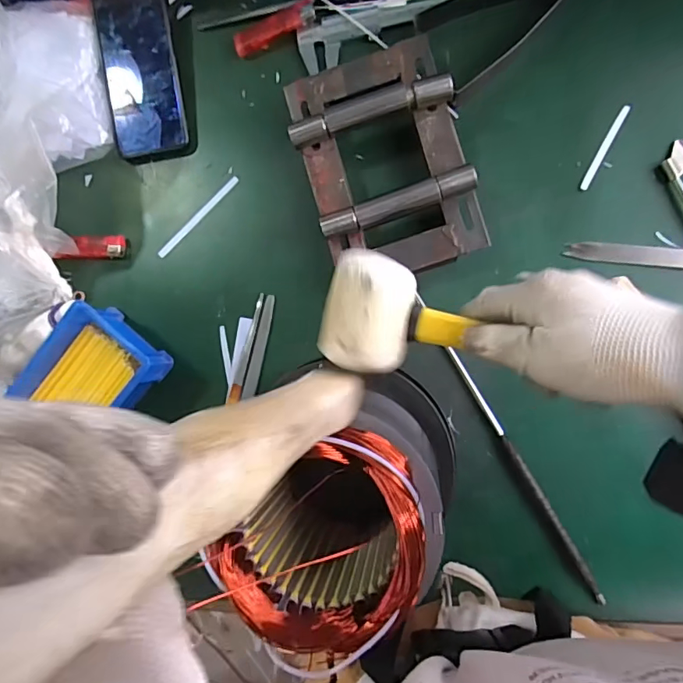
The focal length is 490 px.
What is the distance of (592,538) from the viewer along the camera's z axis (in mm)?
441

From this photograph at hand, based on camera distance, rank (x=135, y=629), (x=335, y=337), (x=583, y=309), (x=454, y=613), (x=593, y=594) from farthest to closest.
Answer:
(x=593, y=594) → (x=454, y=613) → (x=335, y=337) → (x=583, y=309) → (x=135, y=629)

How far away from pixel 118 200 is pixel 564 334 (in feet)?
1.523

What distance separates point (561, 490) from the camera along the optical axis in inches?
17.65

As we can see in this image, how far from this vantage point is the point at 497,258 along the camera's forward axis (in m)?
0.447

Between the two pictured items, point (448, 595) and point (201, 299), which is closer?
point (448, 595)

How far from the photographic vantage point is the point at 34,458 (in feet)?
0.241

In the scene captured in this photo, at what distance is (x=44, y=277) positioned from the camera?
495mm

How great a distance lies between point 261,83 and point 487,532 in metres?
0.479

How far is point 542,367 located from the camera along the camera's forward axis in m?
0.240

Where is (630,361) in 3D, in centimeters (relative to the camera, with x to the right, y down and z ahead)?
(12.7, 0.9, 21.6)

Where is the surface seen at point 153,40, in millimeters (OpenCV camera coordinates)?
(-185, -297, 484)

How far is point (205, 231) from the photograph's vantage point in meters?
0.498

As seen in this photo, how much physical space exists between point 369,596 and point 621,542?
0.257 m

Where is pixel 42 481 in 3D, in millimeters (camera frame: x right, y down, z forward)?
(-42, 20, 69)

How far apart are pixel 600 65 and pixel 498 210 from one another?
14.1 centimetres

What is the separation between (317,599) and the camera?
330mm

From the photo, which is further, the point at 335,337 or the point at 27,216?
the point at 27,216

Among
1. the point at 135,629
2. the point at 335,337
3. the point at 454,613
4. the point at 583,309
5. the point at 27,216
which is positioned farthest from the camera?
the point at 27,216

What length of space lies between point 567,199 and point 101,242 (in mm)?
454

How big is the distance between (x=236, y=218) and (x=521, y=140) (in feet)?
0.908

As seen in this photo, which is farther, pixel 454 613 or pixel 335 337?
pixel 454 613

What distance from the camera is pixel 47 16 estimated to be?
1.608ft
